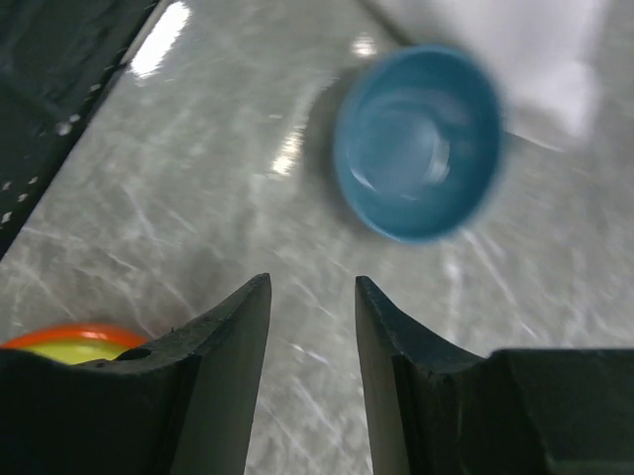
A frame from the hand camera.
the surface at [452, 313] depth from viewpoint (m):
0.320
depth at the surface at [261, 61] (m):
0.234
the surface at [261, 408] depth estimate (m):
0.286
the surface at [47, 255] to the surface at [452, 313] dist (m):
0.288
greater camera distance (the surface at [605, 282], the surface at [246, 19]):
surface at [605, 282]
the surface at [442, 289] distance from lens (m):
0.312
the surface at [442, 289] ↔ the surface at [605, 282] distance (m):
0.184
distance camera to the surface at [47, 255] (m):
0.222
